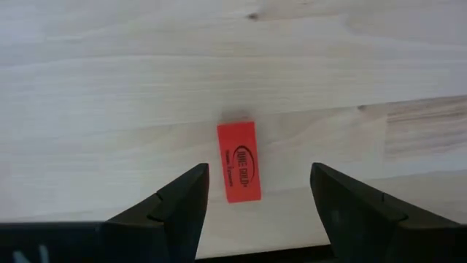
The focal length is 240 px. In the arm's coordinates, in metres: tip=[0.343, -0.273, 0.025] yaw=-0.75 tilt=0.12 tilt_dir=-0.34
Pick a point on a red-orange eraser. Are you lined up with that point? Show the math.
Red-orange eraser: at (238, 161)
Going straight down, the gripper lands at: (249, 155)
Offset right in the image ~ -0.006 m
Offset up in the image ~ -0.003 m
Image right, in the arm's axes = (cos(yaw), sin(yaw)) = (cos(-0.75), sin(-0.75)) = (0.732, -0.682)
Image up, in the arm's axes = (-sin(yaw), cos(yaw)) = (0.682, 0.732)
Move = offset right * image right + offset up * image up = -0.006 * (0.732, -0.682) + (-0.003) * (0.682, 0.732) = (-0.006, 0.002) m
Goal = tip + move = (0.343, -0.273) + (-0.006, 0.002) = (0.337, -0.271) m
Distance to move = sqrt((-0.006)**2 + 0.002**2) = 0.006 m
Lined up (within 0.02 m)? 0.006 < 0.02, so yes
